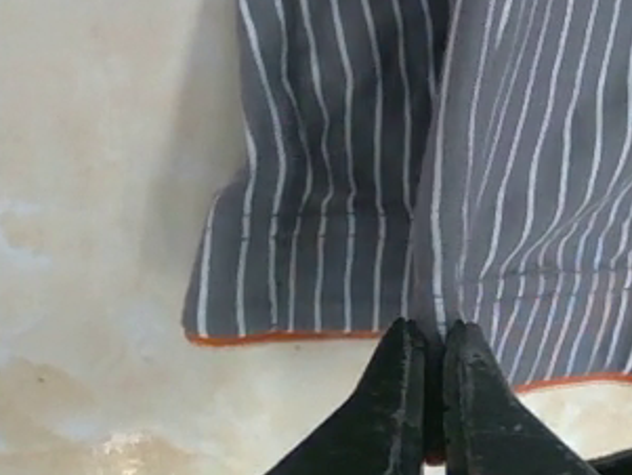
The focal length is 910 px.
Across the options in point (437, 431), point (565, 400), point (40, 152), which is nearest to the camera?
point (437, 431)

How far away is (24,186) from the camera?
6.70 inches

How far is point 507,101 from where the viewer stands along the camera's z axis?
182mm

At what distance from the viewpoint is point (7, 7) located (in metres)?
0.164

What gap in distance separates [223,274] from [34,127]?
4.3 centimetres

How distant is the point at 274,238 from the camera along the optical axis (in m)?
0.180

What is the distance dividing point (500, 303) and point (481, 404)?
89 mm

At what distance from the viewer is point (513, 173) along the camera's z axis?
0.606ft

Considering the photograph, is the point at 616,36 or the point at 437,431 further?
the point at 616,36

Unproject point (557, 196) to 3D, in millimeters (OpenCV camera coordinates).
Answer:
(52, -9, 188)

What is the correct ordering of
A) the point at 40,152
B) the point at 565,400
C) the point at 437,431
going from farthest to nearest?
the point at 565,400, the point at 40,152, the point at 437,431

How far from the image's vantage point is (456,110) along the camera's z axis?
176mm

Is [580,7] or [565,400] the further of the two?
[565,400]

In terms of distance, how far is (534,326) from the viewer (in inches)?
7.66

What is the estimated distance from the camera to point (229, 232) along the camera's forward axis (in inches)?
7.07

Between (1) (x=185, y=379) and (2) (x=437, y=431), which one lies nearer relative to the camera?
(2) (x=437, y=431)

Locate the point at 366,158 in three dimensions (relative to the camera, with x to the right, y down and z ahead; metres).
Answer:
(0.011, -0.016, 0.182)

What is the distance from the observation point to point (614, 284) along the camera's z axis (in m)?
0.200

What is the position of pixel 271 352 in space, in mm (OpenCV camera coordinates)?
(-8, 23, 187)

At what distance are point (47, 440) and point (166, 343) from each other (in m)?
0.028

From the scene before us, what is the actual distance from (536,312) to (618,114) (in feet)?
0.152

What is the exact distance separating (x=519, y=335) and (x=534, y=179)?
34 mm

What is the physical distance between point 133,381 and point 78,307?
0.70 inches
